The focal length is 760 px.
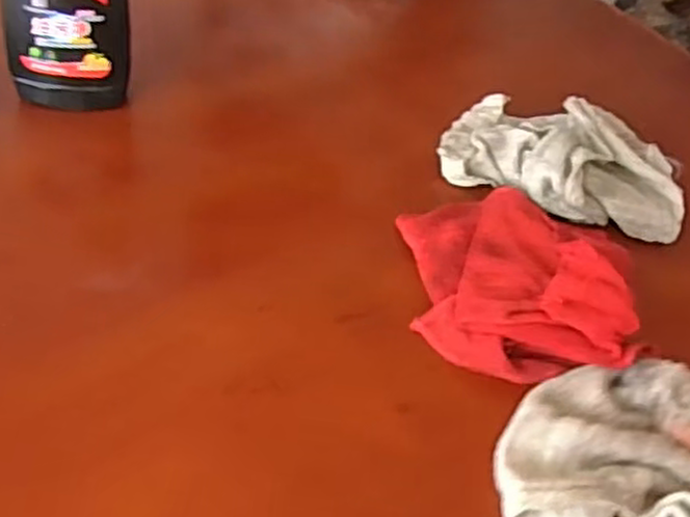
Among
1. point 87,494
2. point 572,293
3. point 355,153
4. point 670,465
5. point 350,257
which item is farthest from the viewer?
point 355,153

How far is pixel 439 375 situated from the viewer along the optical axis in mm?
466

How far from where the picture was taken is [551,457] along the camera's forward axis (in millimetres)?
435

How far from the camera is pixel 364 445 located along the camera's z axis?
0.430 metres

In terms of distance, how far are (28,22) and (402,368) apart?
1.149ft

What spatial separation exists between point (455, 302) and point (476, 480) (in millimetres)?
108

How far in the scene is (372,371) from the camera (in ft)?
1.510

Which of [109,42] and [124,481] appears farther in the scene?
[109,42]

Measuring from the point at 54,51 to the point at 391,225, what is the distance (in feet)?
0.905

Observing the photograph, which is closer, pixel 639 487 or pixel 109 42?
pixel 639 487

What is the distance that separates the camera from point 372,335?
477mm

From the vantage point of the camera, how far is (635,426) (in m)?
0.459

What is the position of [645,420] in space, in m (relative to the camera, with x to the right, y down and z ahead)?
(0.172, 0.093, 0.461)

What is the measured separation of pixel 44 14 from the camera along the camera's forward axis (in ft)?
1.678

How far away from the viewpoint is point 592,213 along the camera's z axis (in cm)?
57.0

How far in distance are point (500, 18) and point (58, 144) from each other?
47.1 centimetres

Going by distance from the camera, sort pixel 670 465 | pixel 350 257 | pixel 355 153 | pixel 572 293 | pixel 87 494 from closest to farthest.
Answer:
pixel 87 494, pixel 670 465, pixel 572 293, pixel 350 257, pixel 355 153

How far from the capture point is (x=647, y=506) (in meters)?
0.417

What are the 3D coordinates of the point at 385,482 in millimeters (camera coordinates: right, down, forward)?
(21, 120, 418)

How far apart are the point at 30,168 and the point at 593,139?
43.2 centimetres

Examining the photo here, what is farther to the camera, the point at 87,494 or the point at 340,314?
the point at 340,314

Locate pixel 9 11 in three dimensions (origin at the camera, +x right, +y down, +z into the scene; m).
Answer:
(-0.235, -0.173, 0.508)

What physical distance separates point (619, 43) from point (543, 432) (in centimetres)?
48.2
